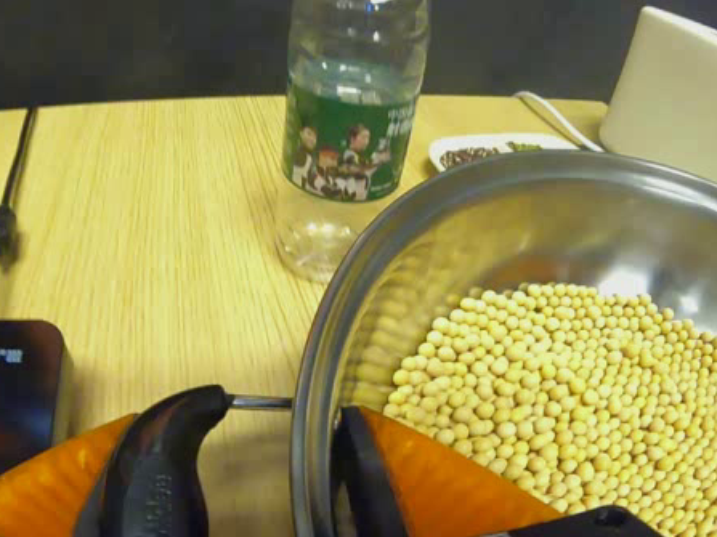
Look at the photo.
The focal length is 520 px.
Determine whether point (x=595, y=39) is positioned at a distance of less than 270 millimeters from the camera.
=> nope
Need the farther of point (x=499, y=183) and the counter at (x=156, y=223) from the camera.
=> the counter at (x=156, y=223)
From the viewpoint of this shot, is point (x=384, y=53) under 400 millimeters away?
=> yep
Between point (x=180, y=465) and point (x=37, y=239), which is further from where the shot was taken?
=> point (x=37, y=239)
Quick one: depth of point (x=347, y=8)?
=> 165 millimeters
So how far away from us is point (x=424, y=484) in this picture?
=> 107 millimeters
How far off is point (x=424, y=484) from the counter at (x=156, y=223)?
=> 249 millimeters
